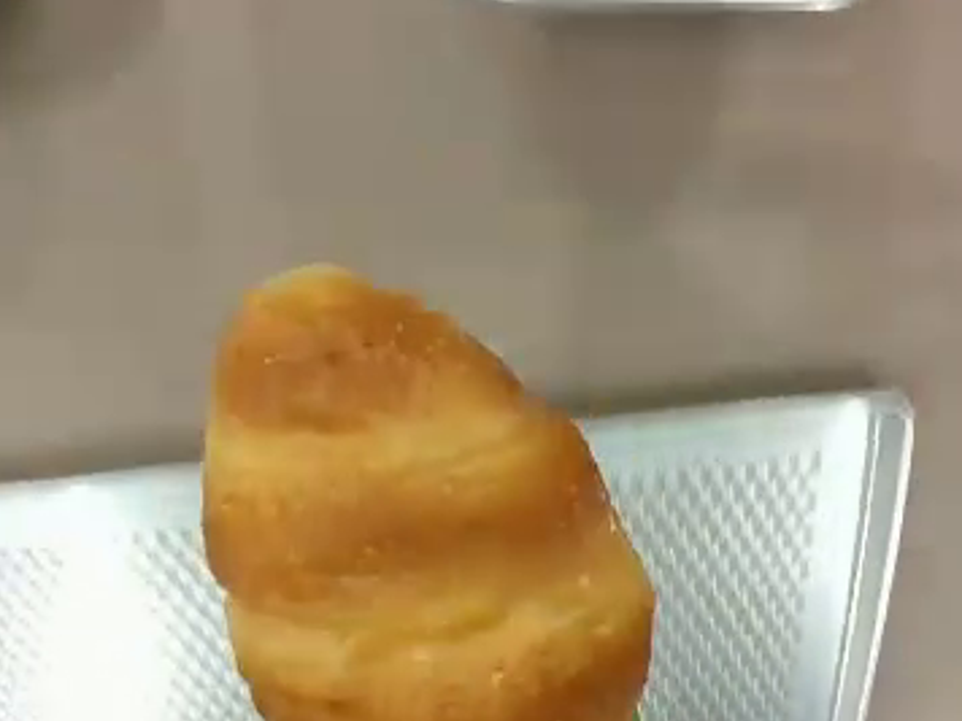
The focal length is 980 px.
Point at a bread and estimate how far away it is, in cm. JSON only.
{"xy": [439, 595], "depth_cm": 9.7}
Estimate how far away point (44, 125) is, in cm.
25.2
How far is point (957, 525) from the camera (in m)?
0.344
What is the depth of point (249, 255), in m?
0.275
